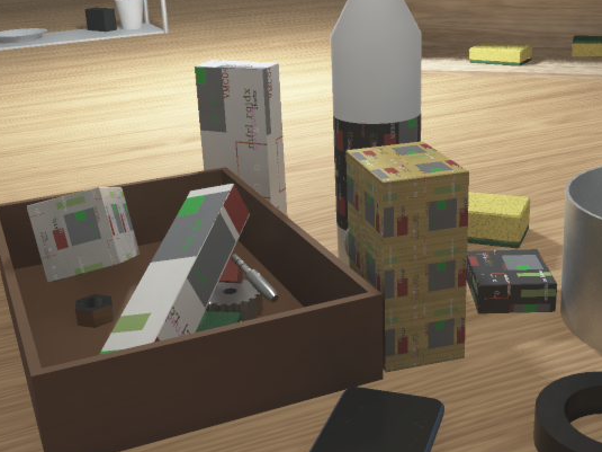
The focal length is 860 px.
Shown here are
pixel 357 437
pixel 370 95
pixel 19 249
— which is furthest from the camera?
pixel 19 249

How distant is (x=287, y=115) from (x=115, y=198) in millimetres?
704

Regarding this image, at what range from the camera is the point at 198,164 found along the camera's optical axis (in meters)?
1.263

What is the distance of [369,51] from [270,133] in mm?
224

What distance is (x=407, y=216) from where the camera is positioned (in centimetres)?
64.8

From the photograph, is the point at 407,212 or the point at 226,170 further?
the point at 226,170

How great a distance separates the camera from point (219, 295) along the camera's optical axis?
783mm

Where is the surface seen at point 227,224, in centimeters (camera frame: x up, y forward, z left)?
(0.1, 74.6, 6.3)

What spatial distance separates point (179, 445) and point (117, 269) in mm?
329

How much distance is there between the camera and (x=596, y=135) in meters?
1.305

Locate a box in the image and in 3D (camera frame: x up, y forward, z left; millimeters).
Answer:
(510, 282), at (-51, 770, -188)

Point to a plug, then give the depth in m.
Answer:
(257,280), 0.721 m

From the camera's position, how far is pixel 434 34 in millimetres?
2053

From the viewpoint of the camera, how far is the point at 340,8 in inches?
113.63

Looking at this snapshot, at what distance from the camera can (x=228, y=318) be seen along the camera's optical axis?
0.730 meters

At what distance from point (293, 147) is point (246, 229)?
41.9cm

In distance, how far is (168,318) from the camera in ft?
2.119

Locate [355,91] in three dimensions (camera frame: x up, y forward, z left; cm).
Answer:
(12.7, 81.4, -5.1)

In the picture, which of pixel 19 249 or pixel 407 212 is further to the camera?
pixel 19 249
